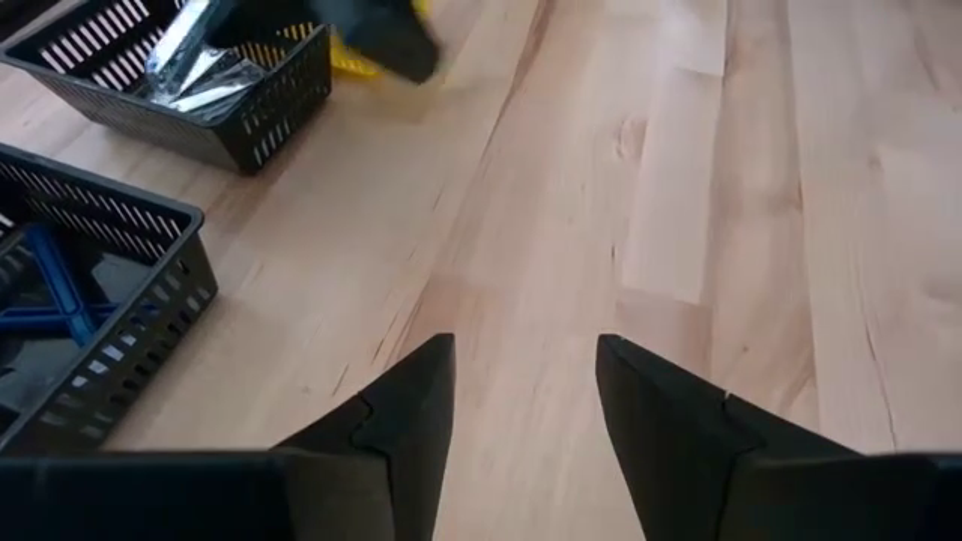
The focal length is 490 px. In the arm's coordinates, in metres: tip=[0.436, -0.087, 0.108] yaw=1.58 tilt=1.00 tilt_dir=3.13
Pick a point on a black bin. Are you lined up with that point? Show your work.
Black bin: at (81, 54)
Going straight down, the gripper lands at: (505, 484)
Gap right in the image ≈ -0.258 m
Gap up in the image ≈ 0.237 m
Image right, in the arm's axes = (cos(yaw), sin(yaw)) = (cos(1.58), sin(1.58)) = (-0.009, 1.000)
Image up, in the arm's axes = (-sin(yaw), cos(yaw)) = (-1.000, -0.009)
Move = gap right × image right + gap up × image up = -0.258 × (-0.009, 1.000) + 0.237 × (-1.000, -0.009) = (-0.235, -0.260) m
New position = tip + move = (0.436, -0.087) + (-0.235, -0.260) = (0.201, -0.347) m
Length of the move = √((-0.235)² + (-0.260)²) = 0.350 m
Lined up (within 0.02 m)? 0.350 ≥ 0.02, so no
